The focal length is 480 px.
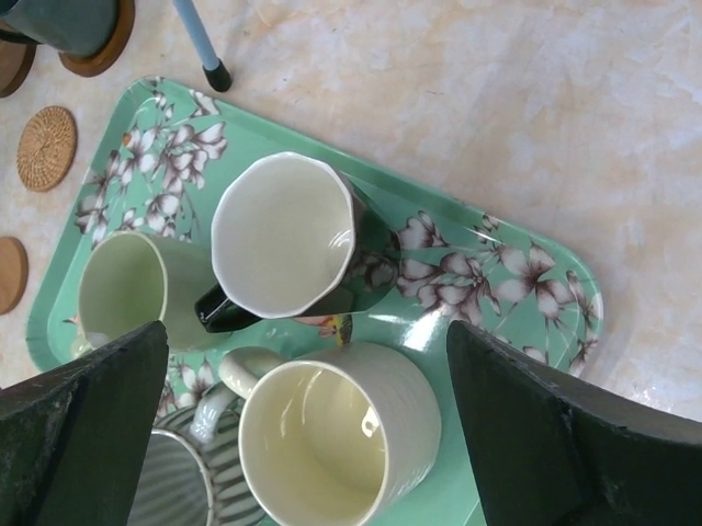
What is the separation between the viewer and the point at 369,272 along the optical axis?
257 millimetres

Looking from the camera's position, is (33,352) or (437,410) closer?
(437,410)

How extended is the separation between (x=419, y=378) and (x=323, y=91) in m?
0.229

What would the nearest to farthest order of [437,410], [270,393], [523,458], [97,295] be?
[523,458] < [270,393] < [437,410] < [97,295]

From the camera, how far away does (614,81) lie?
0.293m

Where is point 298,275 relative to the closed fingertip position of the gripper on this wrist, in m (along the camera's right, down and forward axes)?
(-0.018, -0.014, 0.139)

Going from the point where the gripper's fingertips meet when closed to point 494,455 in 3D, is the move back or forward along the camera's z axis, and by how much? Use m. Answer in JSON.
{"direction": "back", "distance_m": 0.033}

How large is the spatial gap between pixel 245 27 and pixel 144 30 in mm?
131

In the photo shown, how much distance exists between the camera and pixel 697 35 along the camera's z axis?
279 mm

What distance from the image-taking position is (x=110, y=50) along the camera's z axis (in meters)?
0.469

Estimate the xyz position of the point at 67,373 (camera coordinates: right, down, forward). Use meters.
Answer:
(-0.058, 0.023, 0.092)

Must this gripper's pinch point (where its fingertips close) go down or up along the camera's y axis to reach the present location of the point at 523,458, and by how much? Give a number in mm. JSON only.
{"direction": "down", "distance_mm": 19}

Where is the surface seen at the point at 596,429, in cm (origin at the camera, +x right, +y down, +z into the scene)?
(3.9, 2.6, 7.7)

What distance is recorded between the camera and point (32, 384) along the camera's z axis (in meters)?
0.088

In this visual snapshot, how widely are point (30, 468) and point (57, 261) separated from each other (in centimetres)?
46.3

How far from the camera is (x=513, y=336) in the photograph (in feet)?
0.962

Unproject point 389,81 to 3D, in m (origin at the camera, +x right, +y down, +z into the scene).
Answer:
(0.028, -0.133, 0.351)

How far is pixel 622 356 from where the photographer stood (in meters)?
0.274

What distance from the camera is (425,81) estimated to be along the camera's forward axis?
1.117 ft

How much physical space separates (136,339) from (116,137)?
1.321ft

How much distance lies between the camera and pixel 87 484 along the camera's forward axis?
8.9cm

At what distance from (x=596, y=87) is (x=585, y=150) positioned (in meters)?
0.040

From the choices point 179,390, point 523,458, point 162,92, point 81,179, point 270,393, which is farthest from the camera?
point 81,179

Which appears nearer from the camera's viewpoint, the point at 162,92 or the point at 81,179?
the point at 162,92

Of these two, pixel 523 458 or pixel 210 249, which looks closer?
pixel 523 458

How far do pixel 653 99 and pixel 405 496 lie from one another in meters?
0.284

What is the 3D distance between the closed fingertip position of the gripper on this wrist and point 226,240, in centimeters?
12.2
